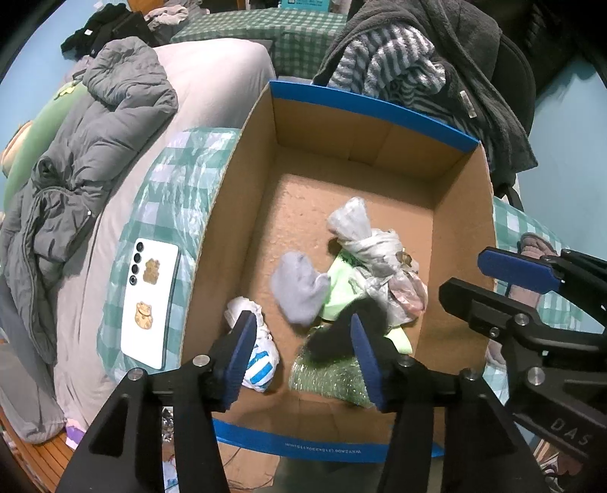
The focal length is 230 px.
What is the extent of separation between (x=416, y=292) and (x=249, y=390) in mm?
208

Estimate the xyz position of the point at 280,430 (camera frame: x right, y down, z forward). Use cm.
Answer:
(-1.8, 14.3, 14.9)

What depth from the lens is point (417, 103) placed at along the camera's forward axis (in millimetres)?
354

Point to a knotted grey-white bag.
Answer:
[360,235]

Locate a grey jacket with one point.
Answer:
[87, 151]

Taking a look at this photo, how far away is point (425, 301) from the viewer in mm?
227

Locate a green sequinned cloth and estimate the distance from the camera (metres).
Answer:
[326, 375], 0.221 metres

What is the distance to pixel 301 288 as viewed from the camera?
201mm

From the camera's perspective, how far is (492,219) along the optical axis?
0.152m

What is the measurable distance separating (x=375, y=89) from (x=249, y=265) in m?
0.350

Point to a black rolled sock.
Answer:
(345,330)

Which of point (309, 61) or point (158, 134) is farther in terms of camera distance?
point (309, 61)

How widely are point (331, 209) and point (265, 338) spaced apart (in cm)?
16.0

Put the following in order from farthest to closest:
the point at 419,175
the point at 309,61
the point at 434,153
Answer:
the point at 309,61
the point at 419,175
the point at 434,153

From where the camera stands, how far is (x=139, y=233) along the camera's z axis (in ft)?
0.828

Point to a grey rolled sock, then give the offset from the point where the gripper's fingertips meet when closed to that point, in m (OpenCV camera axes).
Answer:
(297, 286), offset (-0.004, -0.007, 0.071)

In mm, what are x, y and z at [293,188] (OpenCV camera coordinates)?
(-11, -79, 270)

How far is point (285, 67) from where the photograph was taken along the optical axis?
1084 millimetres

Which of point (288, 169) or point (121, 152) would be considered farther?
point (121, 152)

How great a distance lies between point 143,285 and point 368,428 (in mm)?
299

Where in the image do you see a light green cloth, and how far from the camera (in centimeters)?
(341, 280), 24.4 centimeters

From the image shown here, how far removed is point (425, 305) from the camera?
229 mm

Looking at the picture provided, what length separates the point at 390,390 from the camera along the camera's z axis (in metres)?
0.067
